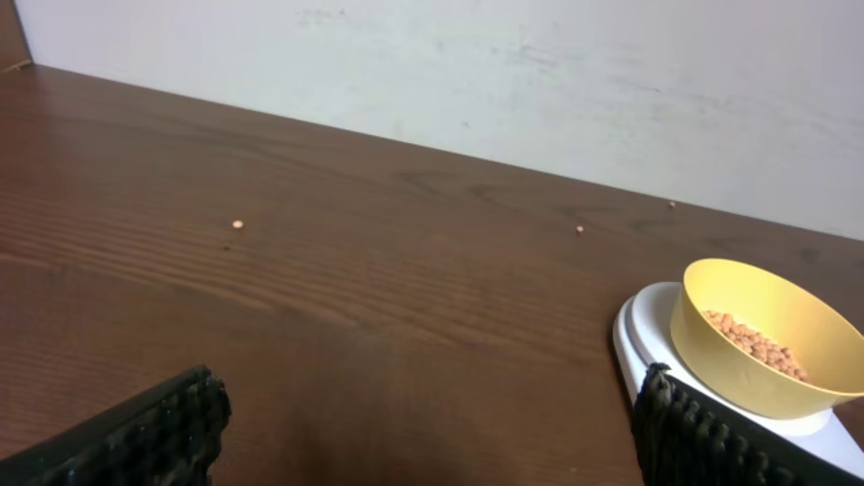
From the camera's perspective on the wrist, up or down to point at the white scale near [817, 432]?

Direction: down.

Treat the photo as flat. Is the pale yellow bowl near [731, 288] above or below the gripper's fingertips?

The pale yellow bowl near [731, 288] appears above the gripper's fingertips in the photo.

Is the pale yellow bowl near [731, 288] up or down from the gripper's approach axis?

The gripper should go down.

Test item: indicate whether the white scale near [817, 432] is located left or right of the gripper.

Right, judging by the image.

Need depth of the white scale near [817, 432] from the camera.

28.8cm or so.

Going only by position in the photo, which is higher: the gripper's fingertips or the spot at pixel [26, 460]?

In the photo, the gripper's fingertips appear higher than the spot at pixel [26, 460].

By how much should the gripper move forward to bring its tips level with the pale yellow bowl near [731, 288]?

Approx. 21.8cm.

